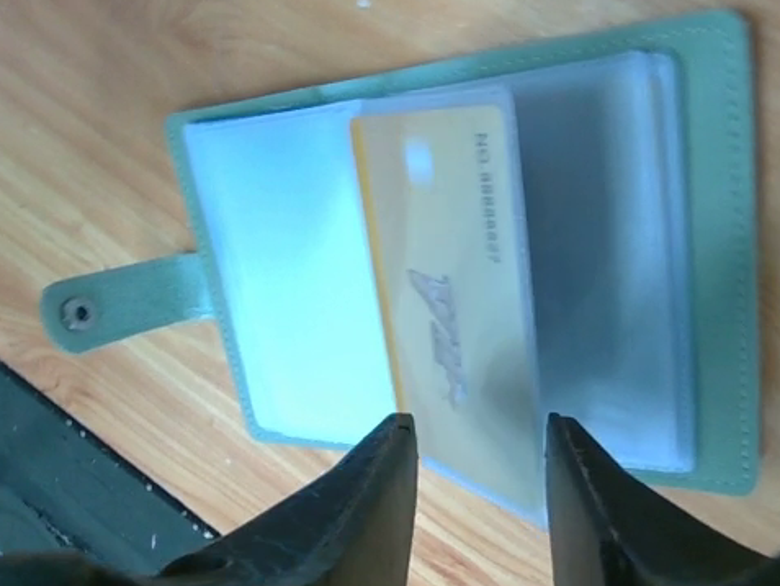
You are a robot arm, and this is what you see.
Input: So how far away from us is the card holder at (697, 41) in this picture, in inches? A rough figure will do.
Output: 5 in
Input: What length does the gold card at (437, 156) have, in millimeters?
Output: 86 mm
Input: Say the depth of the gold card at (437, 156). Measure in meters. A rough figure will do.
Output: 0.14 m
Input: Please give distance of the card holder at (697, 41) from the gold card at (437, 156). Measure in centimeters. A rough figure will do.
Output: 6 cm
